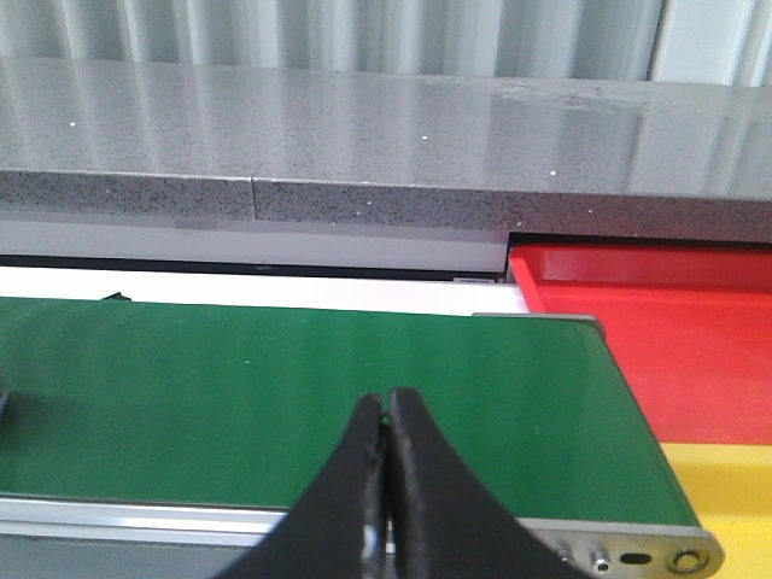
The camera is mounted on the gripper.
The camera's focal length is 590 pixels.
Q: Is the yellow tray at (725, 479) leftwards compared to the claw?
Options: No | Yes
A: No
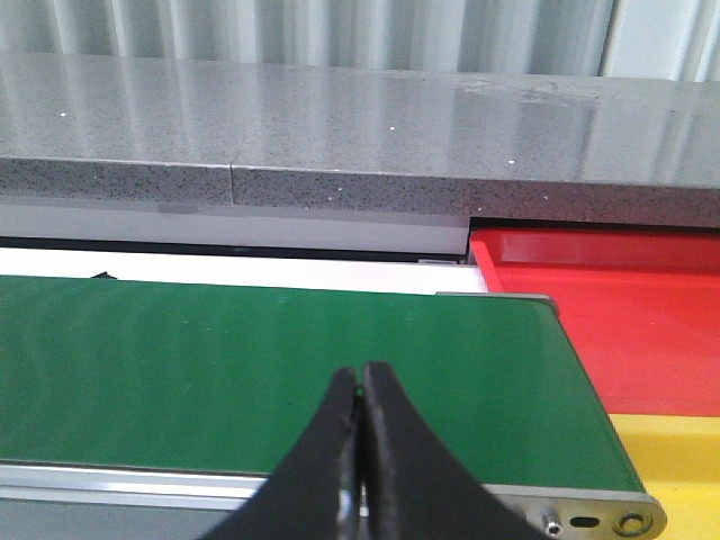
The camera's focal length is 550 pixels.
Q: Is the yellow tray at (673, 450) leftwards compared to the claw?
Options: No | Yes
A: No
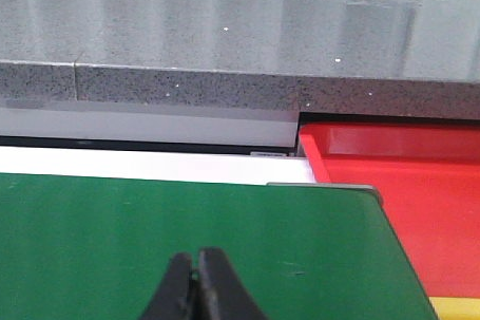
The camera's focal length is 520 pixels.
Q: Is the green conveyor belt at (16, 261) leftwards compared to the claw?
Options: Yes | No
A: Yes
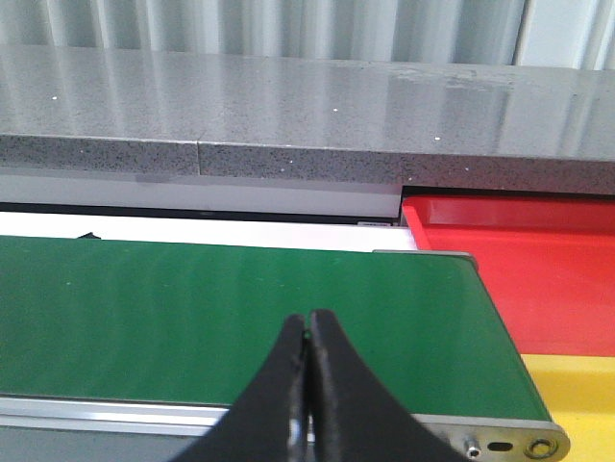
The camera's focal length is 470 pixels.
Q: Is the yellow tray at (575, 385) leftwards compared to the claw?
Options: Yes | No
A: No
